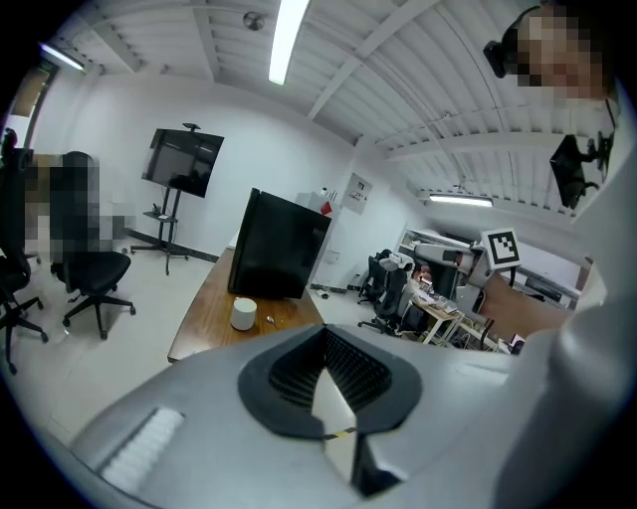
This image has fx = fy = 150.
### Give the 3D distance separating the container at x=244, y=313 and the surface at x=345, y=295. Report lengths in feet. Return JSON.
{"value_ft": 8.7}

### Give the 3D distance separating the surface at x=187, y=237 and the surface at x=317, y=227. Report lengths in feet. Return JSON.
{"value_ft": 7.6}

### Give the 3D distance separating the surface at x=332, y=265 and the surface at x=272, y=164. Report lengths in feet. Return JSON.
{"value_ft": 6.4}

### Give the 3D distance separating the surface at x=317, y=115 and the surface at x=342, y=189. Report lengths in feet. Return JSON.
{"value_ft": 4.4}

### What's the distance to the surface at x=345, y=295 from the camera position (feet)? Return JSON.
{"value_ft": 9.5}

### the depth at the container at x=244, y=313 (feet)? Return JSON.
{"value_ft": 1.5}

